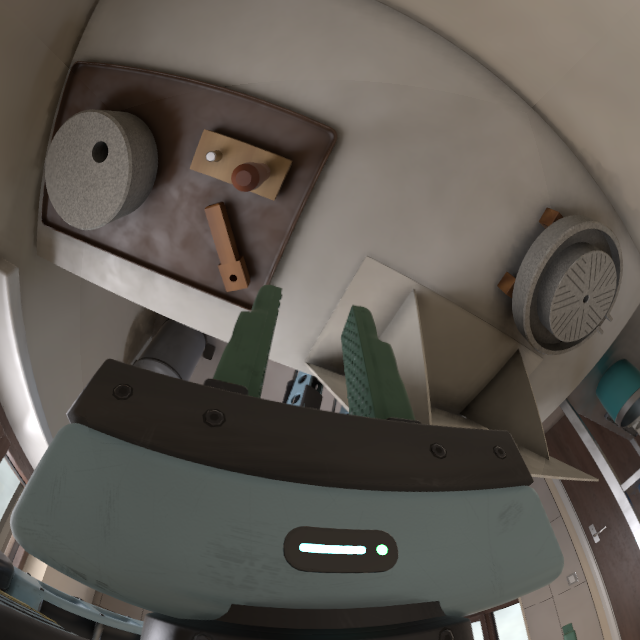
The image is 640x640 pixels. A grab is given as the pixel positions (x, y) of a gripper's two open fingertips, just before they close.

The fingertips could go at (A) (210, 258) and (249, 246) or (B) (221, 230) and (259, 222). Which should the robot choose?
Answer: A

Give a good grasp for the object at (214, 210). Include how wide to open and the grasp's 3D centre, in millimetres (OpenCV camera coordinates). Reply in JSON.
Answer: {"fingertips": [[212, 249], [243, 241]], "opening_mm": 43, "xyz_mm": [-118, -95, 371]}

